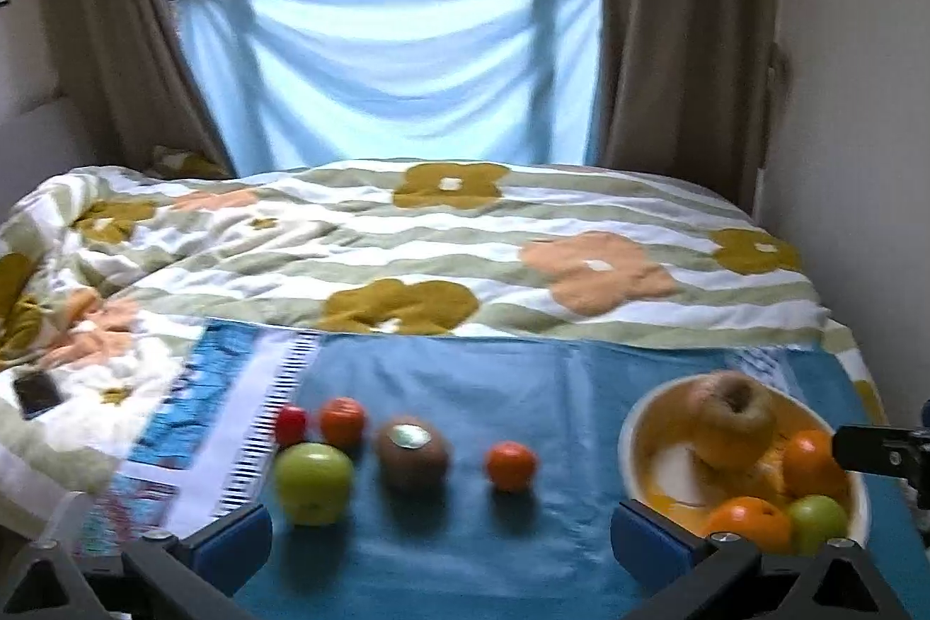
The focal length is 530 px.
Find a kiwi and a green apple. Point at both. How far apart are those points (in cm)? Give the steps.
Kiwi: at (412, 450), depth ≈ 34.8 cm
Green apple: at (313, 475), depth ≈ 32.5 cm
Offset across the image ≈ 6.3 cm
Depth offset = 34.8 - 32.5 = 2.3 cm
Distance = sqrt(offset across the image^2 + depth offset^2) = sqrt(6.3^2 + 2.3^2) = 6.7 cm
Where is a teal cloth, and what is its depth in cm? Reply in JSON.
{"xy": [475, 568], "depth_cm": 32.0}
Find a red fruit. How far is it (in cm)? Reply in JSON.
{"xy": [290, 427], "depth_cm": 39.1}
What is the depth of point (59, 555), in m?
0.078
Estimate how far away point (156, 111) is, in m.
1.415
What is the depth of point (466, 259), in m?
0.965
